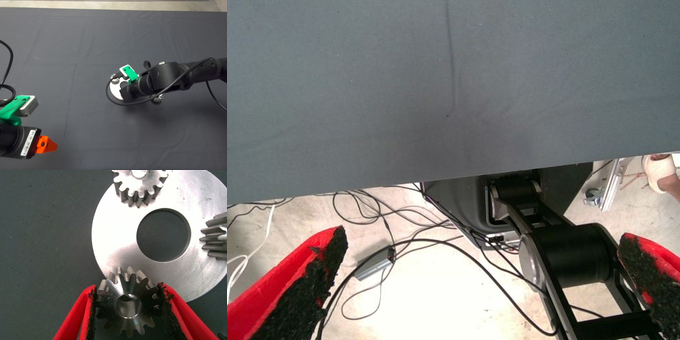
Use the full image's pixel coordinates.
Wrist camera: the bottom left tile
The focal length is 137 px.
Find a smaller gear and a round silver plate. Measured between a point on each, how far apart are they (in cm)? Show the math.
Smaller gear: pixel (127, 306), depth ≈ 9.4 cm
Round silver plate: pixel (117, 251), depth ≈ 13.2 cm
Gap in the image plane ≈ 3.9 cm
Depth gap = 13.2 - 9.4 = 3.8 cm
Distance = √(gap in the image plane² + depth gap²) = √(3.9² + 3.8²) = 5.4 cm
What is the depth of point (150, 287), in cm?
8.5
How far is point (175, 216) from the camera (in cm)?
13.2
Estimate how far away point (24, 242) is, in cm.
14.5
